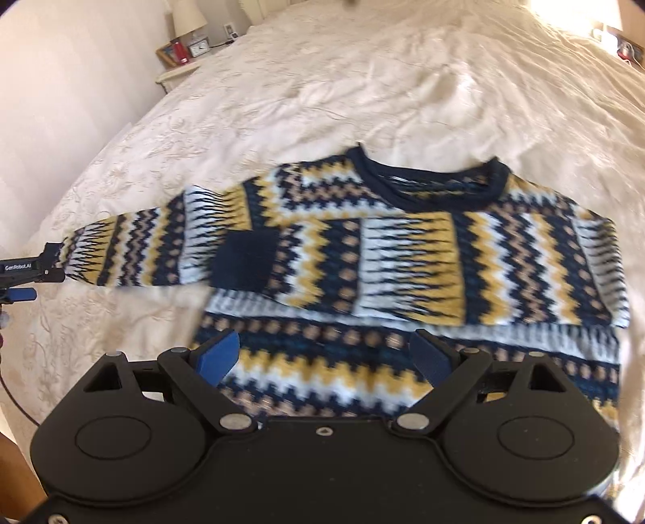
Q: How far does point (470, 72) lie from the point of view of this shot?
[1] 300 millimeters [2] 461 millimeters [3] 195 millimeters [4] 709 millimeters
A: [2] 461 millimeters
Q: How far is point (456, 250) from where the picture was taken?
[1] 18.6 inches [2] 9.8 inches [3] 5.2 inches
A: [2] 9.8 inches
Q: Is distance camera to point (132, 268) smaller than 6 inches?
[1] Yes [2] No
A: [2] No
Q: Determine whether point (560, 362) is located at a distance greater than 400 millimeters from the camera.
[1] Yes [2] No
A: [2] No
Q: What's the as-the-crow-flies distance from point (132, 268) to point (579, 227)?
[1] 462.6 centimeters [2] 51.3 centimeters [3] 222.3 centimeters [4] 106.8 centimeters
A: [2] 51.3 centimeters
